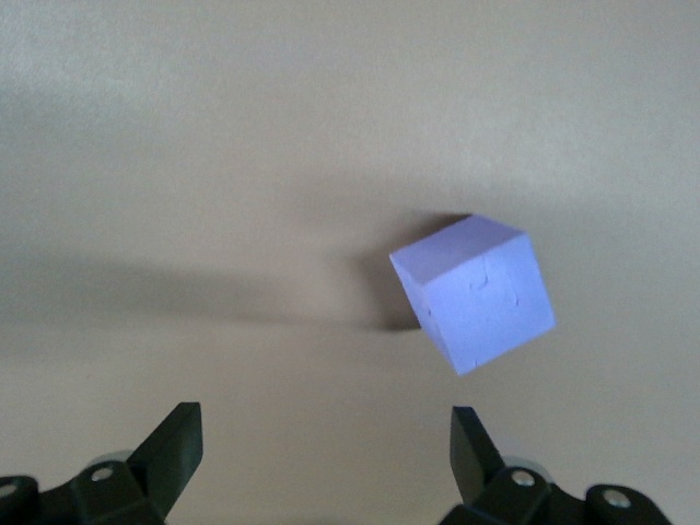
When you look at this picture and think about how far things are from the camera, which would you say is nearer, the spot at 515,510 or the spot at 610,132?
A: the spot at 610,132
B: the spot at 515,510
B: the spot at 515,510

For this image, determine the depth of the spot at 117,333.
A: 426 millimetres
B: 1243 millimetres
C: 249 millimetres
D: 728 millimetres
C: 249 millimetres

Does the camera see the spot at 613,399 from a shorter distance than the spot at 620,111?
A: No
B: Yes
A: No

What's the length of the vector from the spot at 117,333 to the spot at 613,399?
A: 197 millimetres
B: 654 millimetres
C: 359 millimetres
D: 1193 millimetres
C: 359 millimetres

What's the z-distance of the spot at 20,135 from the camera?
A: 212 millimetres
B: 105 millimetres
A: 212 millimetres

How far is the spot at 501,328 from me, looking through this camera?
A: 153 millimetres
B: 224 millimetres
B: 224 millimetres

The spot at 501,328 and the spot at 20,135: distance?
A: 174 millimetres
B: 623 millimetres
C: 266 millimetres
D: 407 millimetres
C: 266 millimetres

